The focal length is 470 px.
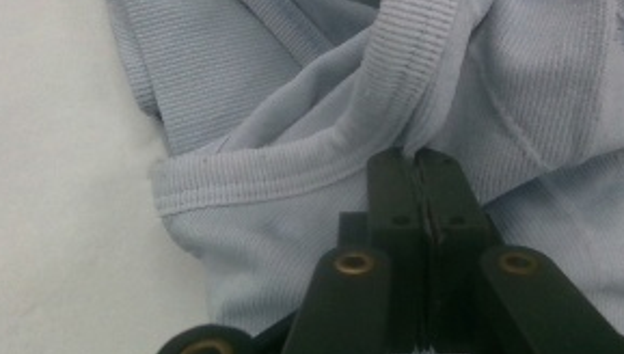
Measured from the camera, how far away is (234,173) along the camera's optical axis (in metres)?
0.114

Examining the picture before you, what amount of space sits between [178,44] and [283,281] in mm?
77

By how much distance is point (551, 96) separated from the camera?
0.091 metres

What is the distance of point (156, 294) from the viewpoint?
139mm

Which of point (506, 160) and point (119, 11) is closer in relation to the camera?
point (506, 160)

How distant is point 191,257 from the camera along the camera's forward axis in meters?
0.143

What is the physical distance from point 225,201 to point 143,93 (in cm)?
5.0

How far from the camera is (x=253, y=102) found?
0.470 feet

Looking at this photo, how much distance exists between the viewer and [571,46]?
0.090 m

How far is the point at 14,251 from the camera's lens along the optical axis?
0.136 meters

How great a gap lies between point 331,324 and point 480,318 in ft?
0.086

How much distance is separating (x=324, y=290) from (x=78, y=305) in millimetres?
95

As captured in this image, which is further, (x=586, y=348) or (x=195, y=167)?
(x=195, y=167)

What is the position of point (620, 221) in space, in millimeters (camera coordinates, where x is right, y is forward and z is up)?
(70, 99, -10)

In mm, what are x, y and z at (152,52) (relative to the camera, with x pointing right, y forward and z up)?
(-44, 135, 35)

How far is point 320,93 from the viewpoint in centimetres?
13.0

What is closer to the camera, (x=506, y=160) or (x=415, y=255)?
(x=415, y=255)

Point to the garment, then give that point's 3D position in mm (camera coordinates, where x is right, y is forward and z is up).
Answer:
(508, 63), at (40, 92, 23)
